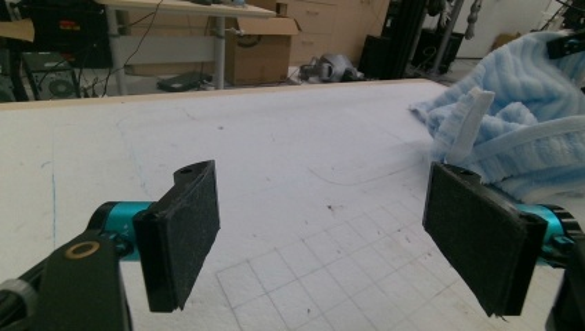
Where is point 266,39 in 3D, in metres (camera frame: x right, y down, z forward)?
(-0.196, -0.965, 2.284)

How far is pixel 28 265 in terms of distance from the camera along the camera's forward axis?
0.503 feet

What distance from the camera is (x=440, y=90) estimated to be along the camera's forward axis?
1.999 feet

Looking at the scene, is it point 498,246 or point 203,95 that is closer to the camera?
point 498,246

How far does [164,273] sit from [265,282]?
10.8 centimetres

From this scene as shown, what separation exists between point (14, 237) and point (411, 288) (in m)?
0.228

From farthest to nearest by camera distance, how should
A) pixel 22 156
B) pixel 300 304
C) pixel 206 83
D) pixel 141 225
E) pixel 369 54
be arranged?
1. pixel 369 54
2. pixel 206 83
3. pixel 22 156
4. pixel 300 304
5. pixel 141 225

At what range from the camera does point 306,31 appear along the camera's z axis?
2.740 m

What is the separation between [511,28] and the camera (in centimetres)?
393.8

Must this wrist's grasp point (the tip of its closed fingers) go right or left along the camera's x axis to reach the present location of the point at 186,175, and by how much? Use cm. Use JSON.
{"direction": "left", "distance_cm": 4.1}

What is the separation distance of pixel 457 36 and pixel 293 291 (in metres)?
4.027

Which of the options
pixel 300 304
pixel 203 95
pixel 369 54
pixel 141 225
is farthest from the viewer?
pixel 369 54

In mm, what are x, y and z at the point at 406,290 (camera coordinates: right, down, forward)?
(66, 73, 174)

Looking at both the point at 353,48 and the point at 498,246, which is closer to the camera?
the point at 498,246

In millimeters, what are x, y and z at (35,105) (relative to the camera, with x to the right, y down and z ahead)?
(-264, -62, 305)

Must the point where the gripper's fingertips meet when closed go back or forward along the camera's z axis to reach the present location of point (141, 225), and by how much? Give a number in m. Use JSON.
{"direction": "back", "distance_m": 0.049}

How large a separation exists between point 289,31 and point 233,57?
18.73 inches

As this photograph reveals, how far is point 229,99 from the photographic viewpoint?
393mm

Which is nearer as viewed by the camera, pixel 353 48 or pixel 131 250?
pixel 131 250

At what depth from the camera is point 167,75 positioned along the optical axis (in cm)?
230.1

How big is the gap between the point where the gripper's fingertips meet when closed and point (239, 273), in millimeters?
86

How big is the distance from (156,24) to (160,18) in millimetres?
43

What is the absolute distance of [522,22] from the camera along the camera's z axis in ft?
12.743

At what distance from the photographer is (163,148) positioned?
0.269m

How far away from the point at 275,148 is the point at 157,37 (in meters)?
1.709

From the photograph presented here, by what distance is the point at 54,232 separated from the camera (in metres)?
0.174

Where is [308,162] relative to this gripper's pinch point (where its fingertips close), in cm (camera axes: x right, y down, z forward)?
(0.5, -1.1, 17.1)
